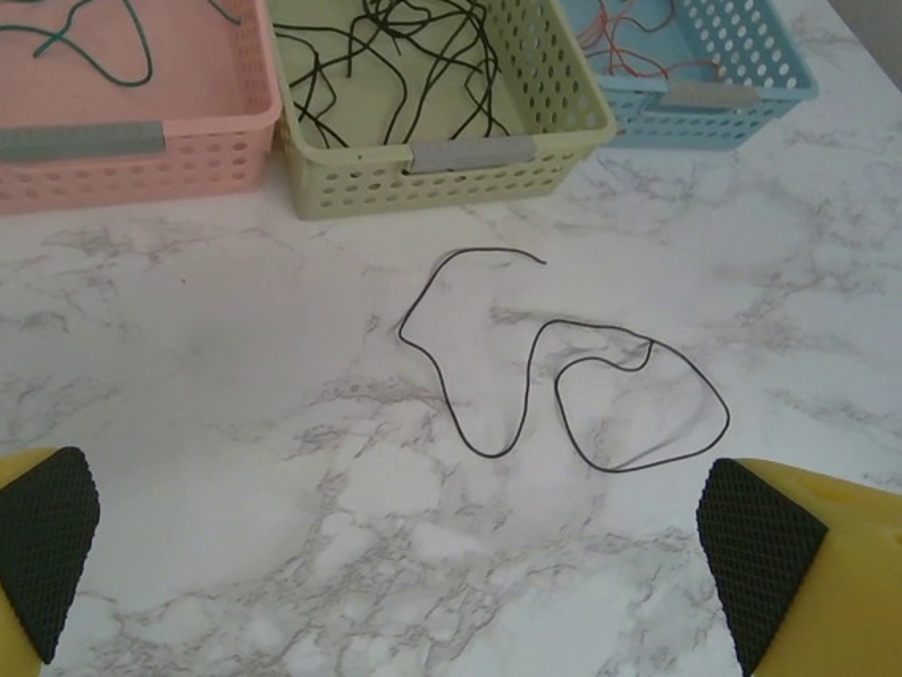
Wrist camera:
The forward offset of the pink basket @ (78, 176) from the gripper's fingertips along the gripper's axis is 0.26 meters.
For the fingertips to be even with the yellow-green basket @ (427, 176), the arm must advance 0.31 meters.
Measured sideways from the fingers, the position of the pink basket @ (78, 176) is 0.18 meters left.
To center on the yellow-green basket @ (427, 176), the arm must translate right.
